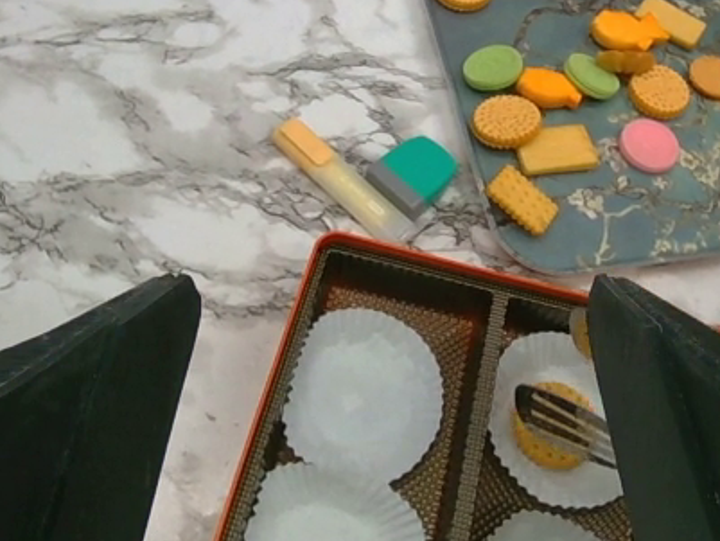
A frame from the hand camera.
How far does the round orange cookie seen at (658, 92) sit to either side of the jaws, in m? Right 0.186 m
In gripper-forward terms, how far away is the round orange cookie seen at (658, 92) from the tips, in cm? 32.6 cm
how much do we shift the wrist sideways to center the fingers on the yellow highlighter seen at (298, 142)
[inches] Left 2.9 in
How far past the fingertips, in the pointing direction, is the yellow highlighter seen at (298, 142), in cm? 25.1 cm
